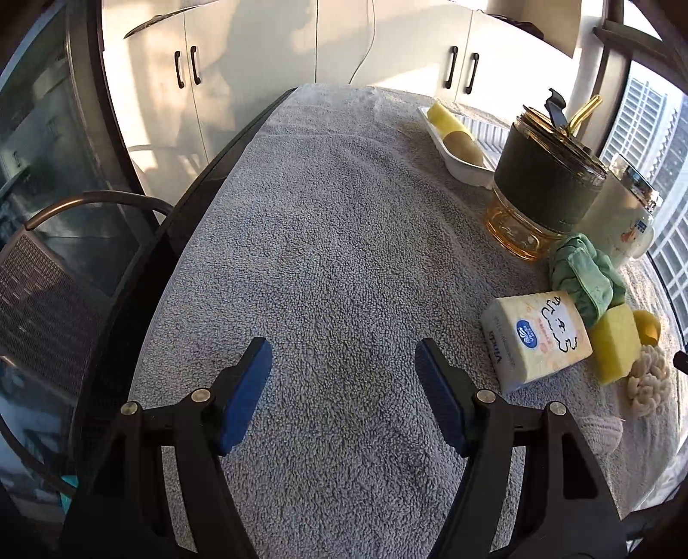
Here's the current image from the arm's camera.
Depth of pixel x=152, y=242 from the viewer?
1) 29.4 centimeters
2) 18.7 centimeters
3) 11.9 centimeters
2
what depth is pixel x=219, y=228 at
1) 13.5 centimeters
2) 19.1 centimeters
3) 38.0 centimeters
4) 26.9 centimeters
2
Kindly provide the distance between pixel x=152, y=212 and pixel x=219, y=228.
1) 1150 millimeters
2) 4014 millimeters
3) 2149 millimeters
1
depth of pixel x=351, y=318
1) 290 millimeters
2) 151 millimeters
2
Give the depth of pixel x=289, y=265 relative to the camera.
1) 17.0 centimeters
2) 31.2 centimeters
1
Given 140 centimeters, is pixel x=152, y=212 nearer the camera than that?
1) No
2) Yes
2
